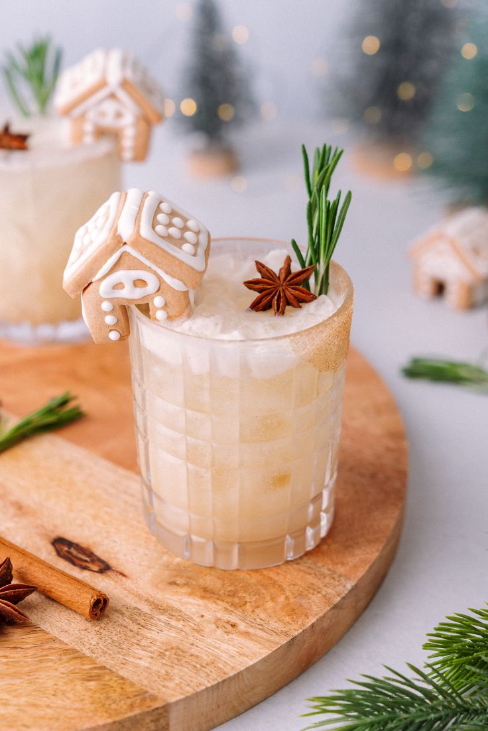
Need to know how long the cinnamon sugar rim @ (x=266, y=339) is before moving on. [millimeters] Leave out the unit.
87
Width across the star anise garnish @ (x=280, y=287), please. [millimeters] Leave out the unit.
25
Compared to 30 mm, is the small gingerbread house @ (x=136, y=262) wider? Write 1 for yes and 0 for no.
1
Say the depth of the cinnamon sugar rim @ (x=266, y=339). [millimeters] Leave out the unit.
511
